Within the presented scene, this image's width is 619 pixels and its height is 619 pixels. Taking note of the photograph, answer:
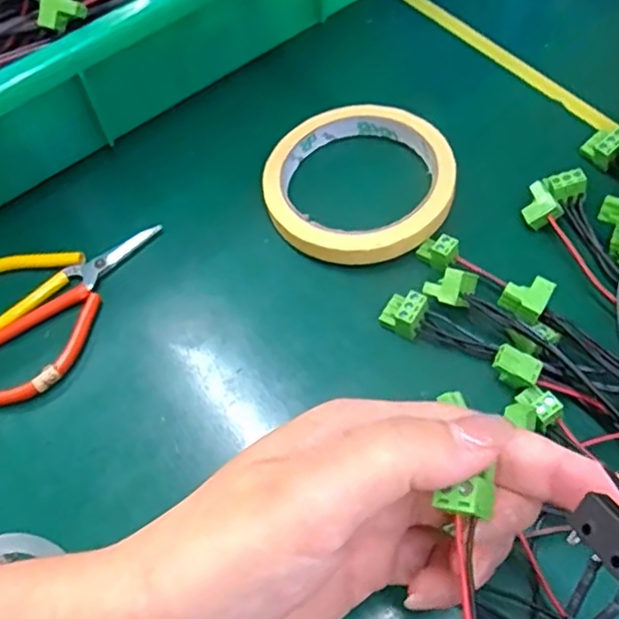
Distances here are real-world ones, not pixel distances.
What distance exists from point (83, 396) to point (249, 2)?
8.66 inches

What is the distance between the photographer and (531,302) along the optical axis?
0.267 metres

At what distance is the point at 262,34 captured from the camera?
14.98 inches

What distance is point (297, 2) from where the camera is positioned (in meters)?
0.376

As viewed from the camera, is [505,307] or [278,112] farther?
[278,112]

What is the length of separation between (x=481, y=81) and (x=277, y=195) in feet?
0.517

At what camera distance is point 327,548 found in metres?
0.143

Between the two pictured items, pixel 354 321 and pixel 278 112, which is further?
pixel 278 112

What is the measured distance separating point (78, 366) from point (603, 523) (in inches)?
9.20

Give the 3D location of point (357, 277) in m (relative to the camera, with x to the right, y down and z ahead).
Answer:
(0.023, -0.015, 0.310)

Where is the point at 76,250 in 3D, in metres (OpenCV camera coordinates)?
(-0.117, -0.029, 0.328)

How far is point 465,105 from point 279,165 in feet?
0.442

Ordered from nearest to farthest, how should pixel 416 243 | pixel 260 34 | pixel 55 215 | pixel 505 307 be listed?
pixel 505 307 → pixel 416 243 → pixel 55 215 → pixel 260 34

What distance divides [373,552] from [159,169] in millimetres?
239

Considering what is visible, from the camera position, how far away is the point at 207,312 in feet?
1.024

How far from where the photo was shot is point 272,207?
1.065 feet

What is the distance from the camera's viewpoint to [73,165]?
36.0cm

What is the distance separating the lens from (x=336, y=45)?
0.406 metres

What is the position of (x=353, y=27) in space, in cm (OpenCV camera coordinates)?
(2.7, -17.6, 40.9)

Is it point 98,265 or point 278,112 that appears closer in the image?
point 98,265

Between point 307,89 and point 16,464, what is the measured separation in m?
0.264

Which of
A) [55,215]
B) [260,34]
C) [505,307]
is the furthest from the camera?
[260,34]

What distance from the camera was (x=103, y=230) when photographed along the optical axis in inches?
13.13
